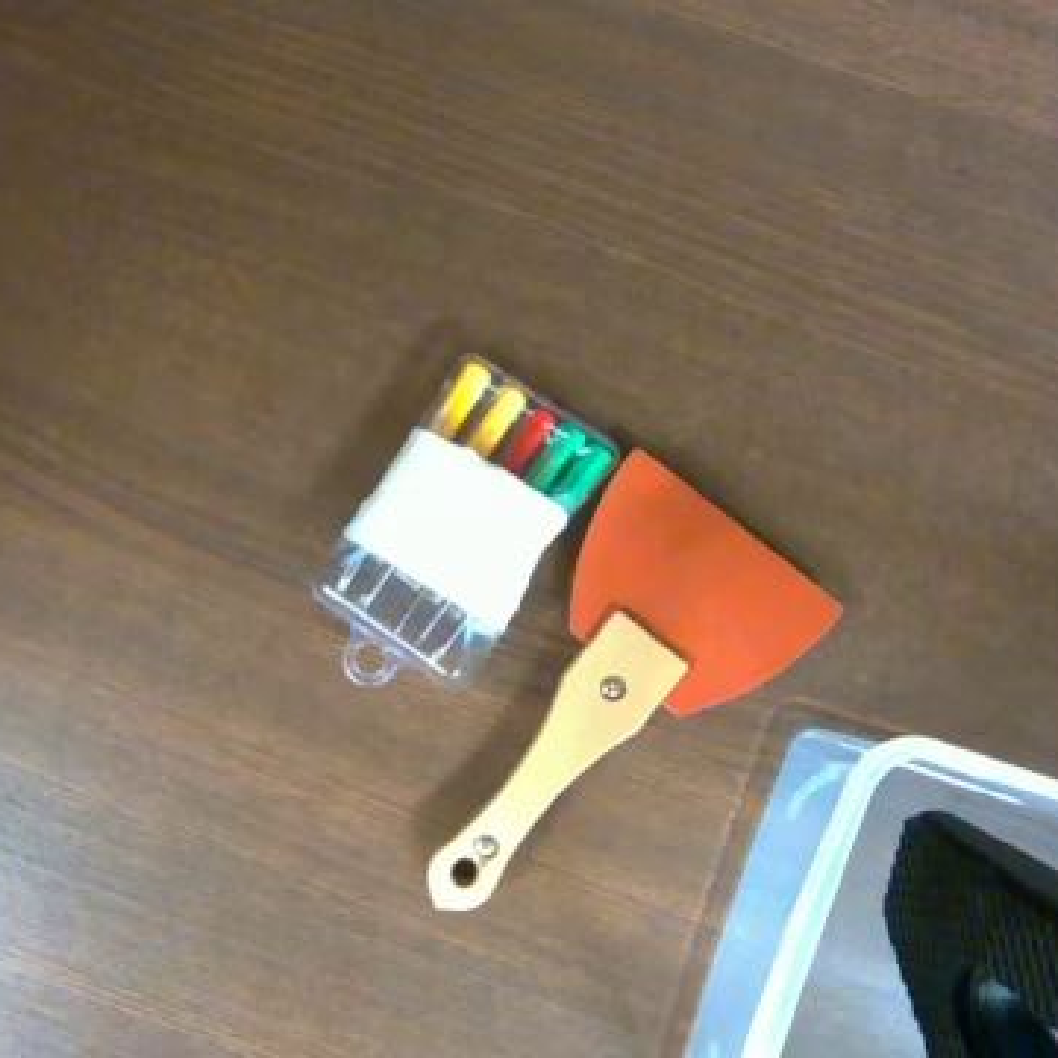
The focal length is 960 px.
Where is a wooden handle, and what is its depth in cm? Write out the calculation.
Pixel: (624, 674)
Edge pixels: (441, 906), (652, 638)
Span in pixels = √((652 - 441)² + (906 - 638)²) = 341 px
Physical span ≈ 12.8 cm
Depth = focal length × physical span / span in pixels = 960 × 12.8 / 341 = 36.0 cm
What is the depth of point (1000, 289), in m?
0.372
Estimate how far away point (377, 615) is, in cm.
37.3
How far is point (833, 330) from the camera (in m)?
0.375
